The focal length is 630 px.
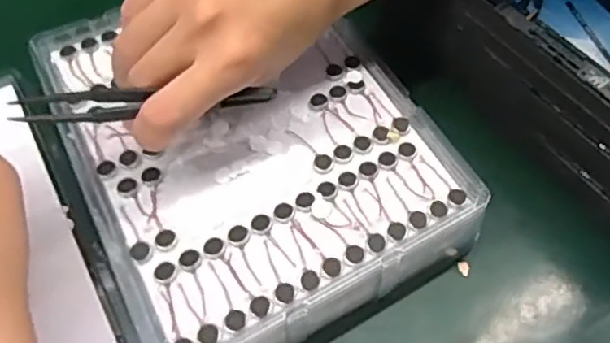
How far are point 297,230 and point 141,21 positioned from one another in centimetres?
12.1

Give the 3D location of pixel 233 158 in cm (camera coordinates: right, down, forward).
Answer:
(-3.6, -0.8, 33.0)

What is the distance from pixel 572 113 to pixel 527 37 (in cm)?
4.6

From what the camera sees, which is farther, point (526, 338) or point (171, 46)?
point (526, 338)

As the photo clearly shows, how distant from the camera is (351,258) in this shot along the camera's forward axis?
11.75 inches

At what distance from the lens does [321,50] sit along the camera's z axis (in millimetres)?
365

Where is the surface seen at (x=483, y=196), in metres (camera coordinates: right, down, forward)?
(0.088, 0.012, 0.305)

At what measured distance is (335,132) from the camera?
33.6 centimetres

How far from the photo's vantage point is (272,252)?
302 mm

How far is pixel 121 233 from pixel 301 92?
0.389ft

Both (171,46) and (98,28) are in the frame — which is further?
(98,28)

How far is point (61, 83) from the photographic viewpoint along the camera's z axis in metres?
0.359

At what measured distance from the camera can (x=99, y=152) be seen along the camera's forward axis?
333 millimetres

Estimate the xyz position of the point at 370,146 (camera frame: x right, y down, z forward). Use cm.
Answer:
(3.5, -1.4, 32.9)

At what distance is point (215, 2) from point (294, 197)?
10.4cm

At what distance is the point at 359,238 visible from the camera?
0.997 feet

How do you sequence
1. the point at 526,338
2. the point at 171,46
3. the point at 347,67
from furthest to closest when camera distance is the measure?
the point at 347,67
the point at 526,338
the point at 171,46

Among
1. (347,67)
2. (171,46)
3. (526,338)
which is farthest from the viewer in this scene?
(347,67)

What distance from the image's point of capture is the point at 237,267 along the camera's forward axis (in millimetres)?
298

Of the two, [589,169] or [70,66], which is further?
[70,66]

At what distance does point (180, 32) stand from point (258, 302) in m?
0.123

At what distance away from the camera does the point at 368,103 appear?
1.132 feet

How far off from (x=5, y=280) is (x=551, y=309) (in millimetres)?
251
